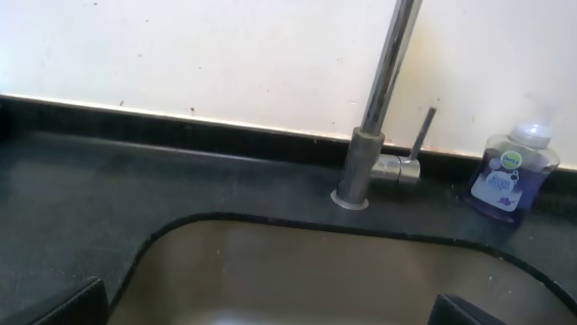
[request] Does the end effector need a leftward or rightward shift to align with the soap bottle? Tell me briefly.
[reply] right
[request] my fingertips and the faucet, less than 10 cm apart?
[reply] no
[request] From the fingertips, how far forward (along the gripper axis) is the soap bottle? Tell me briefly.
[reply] Still 29.9 cm.
